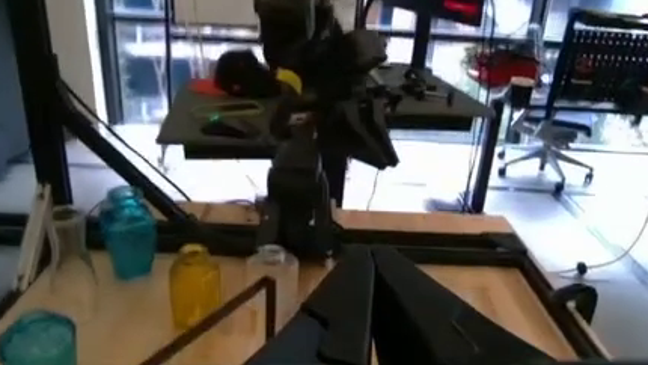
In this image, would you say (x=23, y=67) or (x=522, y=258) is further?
(x=522, y=258)

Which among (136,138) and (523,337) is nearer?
(523,337)

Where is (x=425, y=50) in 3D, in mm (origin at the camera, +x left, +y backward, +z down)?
(-309, -1490, -401)

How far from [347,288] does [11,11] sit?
0.721 m

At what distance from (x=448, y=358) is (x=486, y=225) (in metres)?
0.899

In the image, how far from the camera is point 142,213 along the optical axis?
2.278ft

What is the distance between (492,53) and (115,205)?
2.388 metres

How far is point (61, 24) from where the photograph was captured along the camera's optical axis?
300.6 cm

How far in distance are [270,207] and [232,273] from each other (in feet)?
0.375

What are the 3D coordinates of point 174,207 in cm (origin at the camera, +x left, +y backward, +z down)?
(23.1, -75.8, 3.8)

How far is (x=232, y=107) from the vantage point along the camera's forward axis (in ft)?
4.245

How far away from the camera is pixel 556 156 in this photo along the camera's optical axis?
3.465 m

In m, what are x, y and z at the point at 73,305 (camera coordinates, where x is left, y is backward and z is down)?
(0.327, -0.639, 0.160)

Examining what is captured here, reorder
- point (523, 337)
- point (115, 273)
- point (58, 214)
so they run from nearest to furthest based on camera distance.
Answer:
point (58, 214)
point (523, 337)
point (115, 273)

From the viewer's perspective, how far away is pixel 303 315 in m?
0.072

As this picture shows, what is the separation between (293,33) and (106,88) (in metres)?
3.376

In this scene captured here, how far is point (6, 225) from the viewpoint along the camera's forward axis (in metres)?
0.787

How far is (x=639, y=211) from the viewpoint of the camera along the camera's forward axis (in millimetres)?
3135

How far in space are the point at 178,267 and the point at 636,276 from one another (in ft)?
8.362

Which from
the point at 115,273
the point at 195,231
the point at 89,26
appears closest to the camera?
the point at 115,273

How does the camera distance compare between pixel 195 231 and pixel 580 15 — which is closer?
pixel 195 231

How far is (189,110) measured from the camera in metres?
1.265

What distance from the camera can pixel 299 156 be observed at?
730mm
